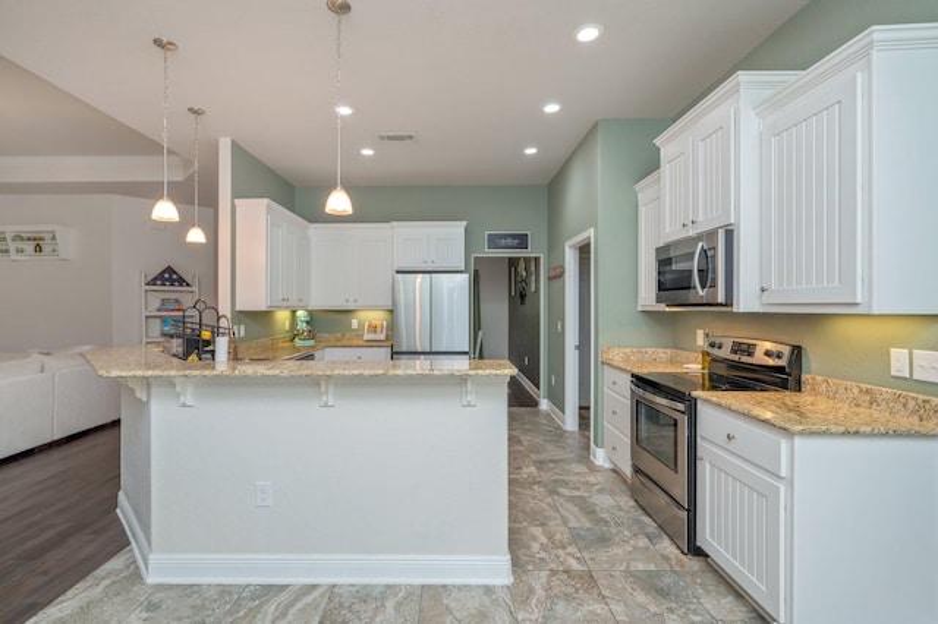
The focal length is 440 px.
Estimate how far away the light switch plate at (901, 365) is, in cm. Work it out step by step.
Opposite edges: (899, 348), (900, 378)
True span ≈ 12.4 cm
Span in pixels = sqrt((900 - 899)^2 + (378 - 348)^2) = 30 px
Depth = focal length * true span / span in pixels = 440 * 12.4 / 30 = 181.9 cm
